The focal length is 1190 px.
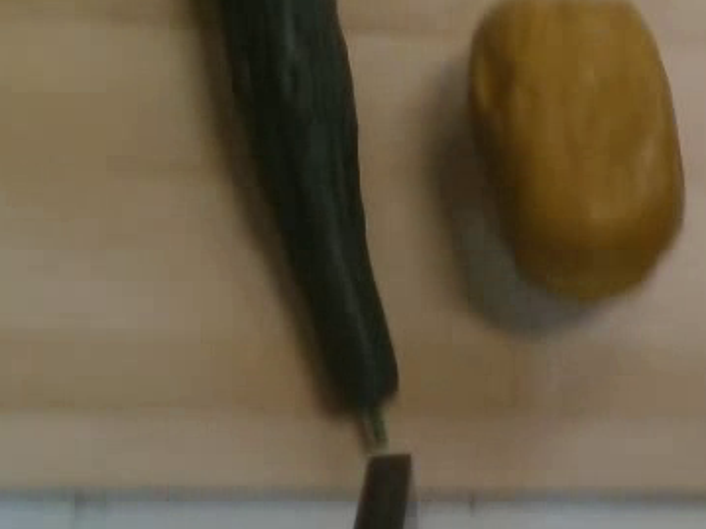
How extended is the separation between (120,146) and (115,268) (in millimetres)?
38

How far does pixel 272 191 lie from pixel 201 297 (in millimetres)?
41

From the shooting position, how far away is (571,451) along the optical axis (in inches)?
13.64

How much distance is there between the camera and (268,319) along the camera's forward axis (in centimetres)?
35.6

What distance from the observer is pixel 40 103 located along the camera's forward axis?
37.1cm

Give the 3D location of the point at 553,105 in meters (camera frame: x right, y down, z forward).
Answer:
(0.055, -0.044, 0.324)

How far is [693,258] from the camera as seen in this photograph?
1.189 feet

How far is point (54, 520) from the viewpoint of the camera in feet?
1.120

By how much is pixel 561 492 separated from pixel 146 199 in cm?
15.1

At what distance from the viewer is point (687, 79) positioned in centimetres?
37.8

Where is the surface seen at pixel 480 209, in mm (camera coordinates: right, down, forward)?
(39, -17, 366)

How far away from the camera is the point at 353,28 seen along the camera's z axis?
38.0cm

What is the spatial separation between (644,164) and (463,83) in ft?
0.254

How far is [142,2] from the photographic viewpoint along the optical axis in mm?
380

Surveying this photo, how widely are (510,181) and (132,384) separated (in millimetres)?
124

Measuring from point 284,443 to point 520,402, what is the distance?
0.070m

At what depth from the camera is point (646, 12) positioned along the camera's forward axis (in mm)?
383

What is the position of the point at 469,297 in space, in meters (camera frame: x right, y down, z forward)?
(0.035, 0.010, 0.358)
